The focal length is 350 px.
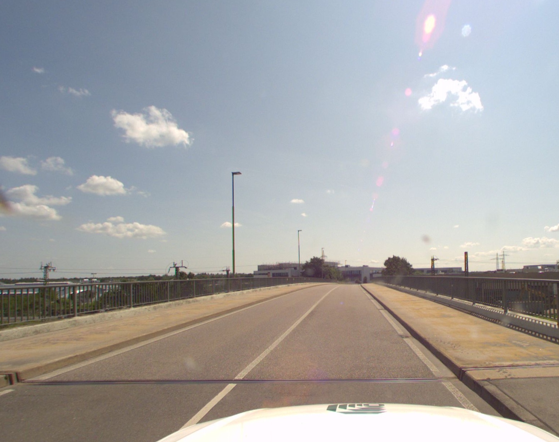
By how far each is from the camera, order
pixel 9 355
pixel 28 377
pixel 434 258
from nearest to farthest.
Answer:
pixel 28 377, pixel 9 355, pixel 434 258

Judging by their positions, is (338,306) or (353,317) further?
(338,306)

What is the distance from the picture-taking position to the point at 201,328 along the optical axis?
34.0 feet

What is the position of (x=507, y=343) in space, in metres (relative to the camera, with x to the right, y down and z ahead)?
(4.20, 2.17, 5.60)

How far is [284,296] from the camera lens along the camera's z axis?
23394 mm

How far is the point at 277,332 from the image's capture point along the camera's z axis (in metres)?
9.10

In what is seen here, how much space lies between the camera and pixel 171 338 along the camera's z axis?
878 centimetres

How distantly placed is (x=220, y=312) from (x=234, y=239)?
12.0m

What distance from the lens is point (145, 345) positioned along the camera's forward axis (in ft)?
26.5

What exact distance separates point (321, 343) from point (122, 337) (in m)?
4.42

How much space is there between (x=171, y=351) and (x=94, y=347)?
1.39 metres

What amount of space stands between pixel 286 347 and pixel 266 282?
25.9 meters

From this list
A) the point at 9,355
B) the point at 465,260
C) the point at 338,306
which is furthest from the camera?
the point at 465,260

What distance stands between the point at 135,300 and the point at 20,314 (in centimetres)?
443

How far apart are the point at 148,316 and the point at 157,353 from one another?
570 cm

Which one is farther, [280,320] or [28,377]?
[280,320]

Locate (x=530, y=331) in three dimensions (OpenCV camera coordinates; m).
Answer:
(5.38, 2.28, 6.48)

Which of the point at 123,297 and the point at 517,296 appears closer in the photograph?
the point at 517,296

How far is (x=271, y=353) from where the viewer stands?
262 inches

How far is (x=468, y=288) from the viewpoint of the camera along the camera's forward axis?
11.4 meters

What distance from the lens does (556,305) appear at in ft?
20.0

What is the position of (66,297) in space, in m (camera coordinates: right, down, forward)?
(-5.68, 2.13, 10.85)

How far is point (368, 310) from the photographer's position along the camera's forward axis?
13.4 meters
